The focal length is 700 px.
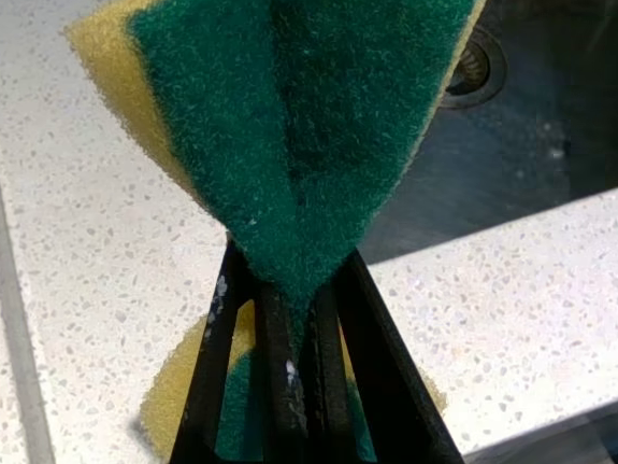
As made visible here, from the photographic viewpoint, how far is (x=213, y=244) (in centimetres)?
35.1

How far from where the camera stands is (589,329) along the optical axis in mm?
338

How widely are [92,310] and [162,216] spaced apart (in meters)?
0.06

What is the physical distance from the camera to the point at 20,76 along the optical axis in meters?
0.41

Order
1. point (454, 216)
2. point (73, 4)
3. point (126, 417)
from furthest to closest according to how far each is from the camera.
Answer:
point (454, 216), point (73, 4), point (126, 417)

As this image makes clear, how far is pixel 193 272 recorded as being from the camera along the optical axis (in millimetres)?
345

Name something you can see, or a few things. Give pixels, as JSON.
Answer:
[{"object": "folded green-and-yellow sponge", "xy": [281, 94]}]

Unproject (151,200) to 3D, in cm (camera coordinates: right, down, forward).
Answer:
(-8.4, -1.6, 36.7)

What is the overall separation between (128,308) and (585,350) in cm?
21.3

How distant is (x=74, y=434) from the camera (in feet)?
0.98

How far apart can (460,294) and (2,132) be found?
262 millimetres

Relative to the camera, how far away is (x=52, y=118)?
39.2cm

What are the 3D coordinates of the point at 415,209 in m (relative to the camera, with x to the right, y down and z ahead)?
(0.093, -0.019, 0.646)

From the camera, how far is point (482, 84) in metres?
0.73

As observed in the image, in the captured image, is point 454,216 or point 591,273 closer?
point 591,273

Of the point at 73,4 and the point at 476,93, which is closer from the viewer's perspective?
the point at 73,4

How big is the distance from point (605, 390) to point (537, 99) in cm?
45.4

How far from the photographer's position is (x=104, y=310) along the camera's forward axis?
33.2 cm
